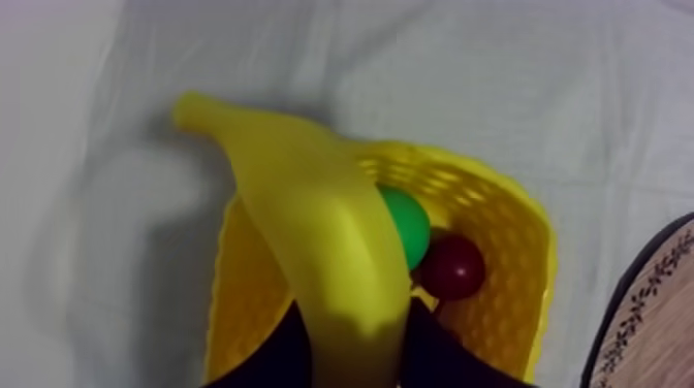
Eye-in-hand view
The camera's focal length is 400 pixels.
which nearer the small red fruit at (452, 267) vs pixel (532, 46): small red fruit at (452, 267)
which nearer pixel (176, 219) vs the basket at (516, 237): basket at (516, 237)
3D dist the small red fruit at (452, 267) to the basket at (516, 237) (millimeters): 56
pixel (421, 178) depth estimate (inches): 9.7
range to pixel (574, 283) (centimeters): 30.0
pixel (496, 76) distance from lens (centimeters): 31.8
